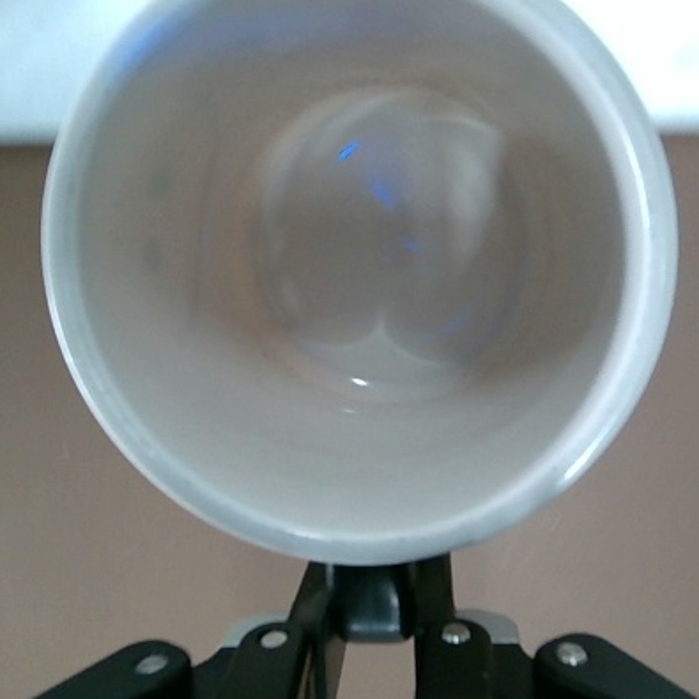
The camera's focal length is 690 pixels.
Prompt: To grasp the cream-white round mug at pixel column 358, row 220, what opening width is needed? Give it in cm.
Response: Best guess: 9.8 cm.

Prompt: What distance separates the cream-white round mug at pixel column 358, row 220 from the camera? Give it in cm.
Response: Around 18.5 cm.

